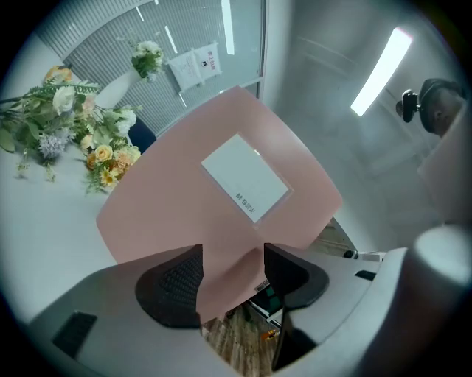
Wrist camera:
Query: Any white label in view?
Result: yes
